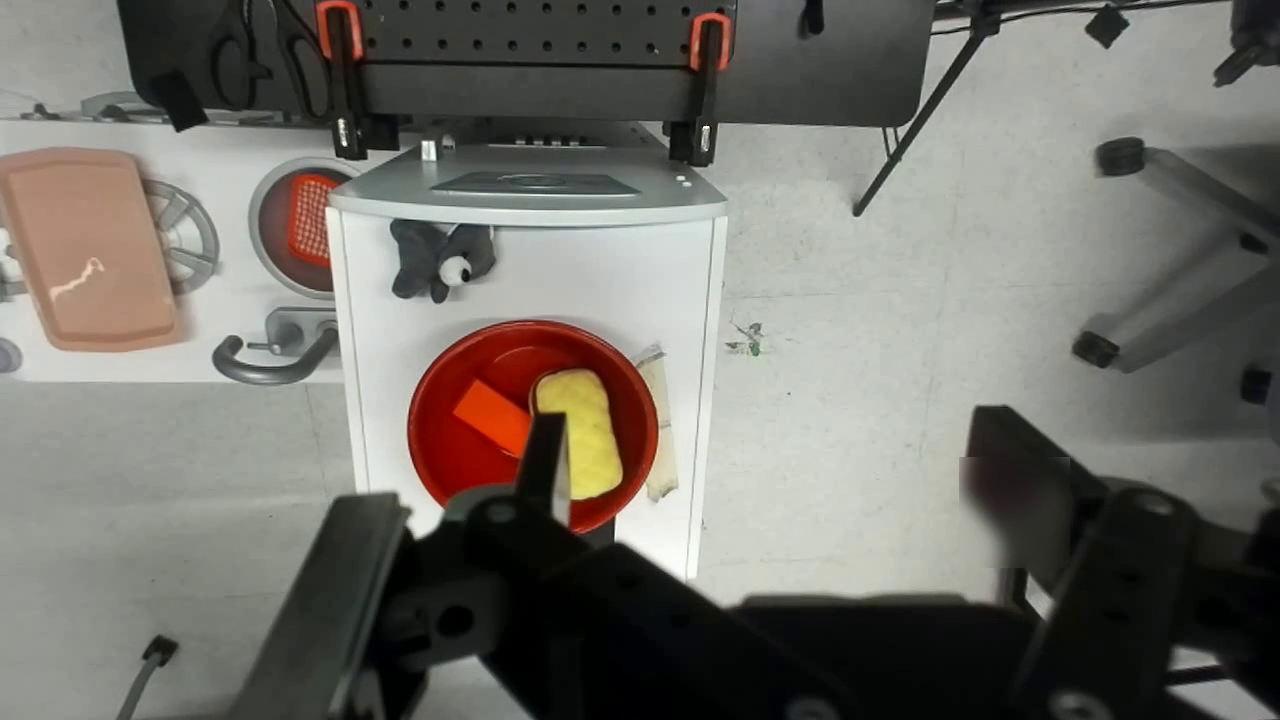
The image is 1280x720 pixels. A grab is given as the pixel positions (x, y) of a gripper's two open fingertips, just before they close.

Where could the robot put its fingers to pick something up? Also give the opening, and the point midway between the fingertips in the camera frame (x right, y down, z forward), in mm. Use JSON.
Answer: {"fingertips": [[530, 179], [531, 231]], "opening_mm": 31, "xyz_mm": [-65, -94, 447]}

